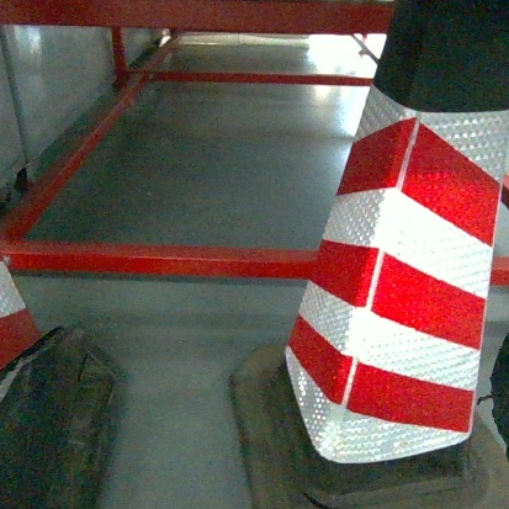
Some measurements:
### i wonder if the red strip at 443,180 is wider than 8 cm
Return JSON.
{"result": false}

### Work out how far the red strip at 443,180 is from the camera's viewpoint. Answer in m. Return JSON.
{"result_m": 0.460}

